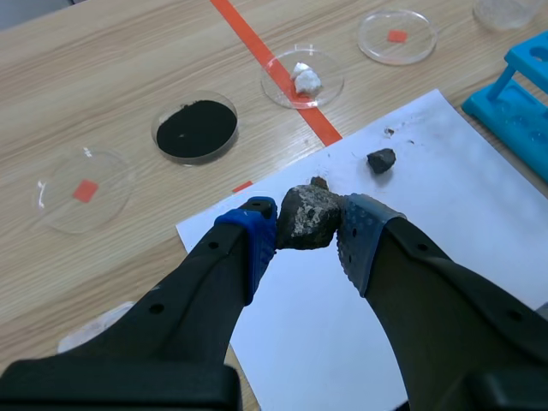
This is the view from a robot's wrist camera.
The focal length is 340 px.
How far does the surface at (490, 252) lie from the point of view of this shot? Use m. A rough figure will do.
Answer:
0.27 meters
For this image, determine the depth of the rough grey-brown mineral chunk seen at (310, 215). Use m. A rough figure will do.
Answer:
0.12 meters
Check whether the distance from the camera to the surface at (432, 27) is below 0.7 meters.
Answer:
yes
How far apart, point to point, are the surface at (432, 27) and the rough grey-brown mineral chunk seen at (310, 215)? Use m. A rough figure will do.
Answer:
0.39 meters
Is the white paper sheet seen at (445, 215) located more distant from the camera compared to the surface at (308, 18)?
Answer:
no
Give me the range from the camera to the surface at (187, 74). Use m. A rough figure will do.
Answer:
0.38 meters
